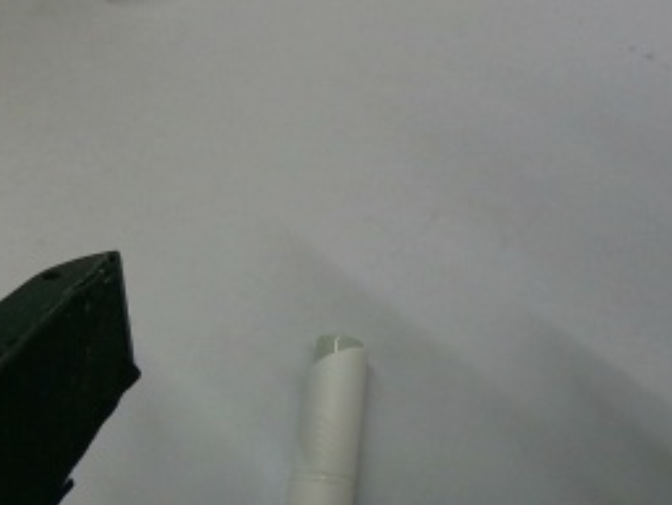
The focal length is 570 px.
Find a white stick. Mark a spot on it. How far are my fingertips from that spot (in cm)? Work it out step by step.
Where the fingertips would meet: pixel (397, 263), depth ≈ 11.2 cm
White stick: pixel (328, 438), depth ≈ 11.4 cm
Ahead = object depth - fingertip depth = 11.4 - 11.2 = 0.2 cm
Right of the fingertips ≈ -1.4 cm
Down from the fingertips ≈ 3.5 cm
Straight-line distance = sqrt(ahead^2 + right^2 + down^2) = sqrt(0.2^2 + (-1.4)^2 + 3.5^2) = 3.8 cm
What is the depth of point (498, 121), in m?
0.16
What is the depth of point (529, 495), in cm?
11.1
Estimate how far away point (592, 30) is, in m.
0.17
